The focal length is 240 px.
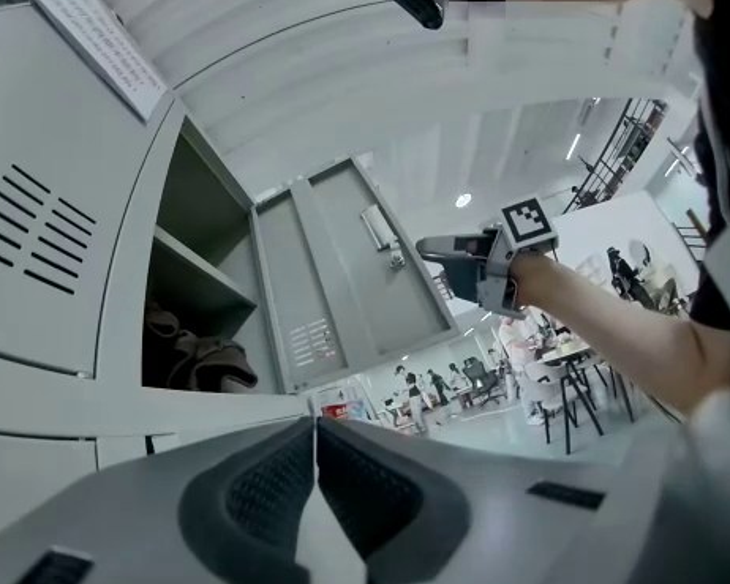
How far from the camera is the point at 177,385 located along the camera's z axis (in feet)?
0.619

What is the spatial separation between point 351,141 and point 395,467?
151.6 cm

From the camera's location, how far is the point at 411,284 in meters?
0.404

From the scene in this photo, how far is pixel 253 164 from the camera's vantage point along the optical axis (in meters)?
1.155

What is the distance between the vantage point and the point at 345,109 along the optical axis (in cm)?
124.2

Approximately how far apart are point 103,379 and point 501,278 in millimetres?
400

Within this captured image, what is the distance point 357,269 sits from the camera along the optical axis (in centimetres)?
42.6

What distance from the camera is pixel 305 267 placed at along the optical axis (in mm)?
434

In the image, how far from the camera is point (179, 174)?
330mm

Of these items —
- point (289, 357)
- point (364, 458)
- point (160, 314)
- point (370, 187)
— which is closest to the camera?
point (364, 458)

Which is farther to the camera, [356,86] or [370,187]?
[356,86]

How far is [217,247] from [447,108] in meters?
1.593

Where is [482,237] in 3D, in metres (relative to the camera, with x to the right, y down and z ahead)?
(0.165, -0.075, 0.327)

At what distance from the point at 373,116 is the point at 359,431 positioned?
63.22 inches

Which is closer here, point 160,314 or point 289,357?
point 160,314

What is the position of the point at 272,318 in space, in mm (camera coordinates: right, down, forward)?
(-155, 45, 381)

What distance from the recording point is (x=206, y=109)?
96.1 cm

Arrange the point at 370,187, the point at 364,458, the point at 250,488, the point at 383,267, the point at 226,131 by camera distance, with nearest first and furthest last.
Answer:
the point at 250,488
the point at 364,458
the point at 383,267
the point at 370,187
the point at 226,131

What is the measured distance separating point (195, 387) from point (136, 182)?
0.211m

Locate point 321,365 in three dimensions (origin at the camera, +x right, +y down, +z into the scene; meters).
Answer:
(-0.065, 0.114, 0.355)

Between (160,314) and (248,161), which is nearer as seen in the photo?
(160,314)

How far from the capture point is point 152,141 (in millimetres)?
169

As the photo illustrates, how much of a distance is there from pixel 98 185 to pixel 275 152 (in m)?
1.332
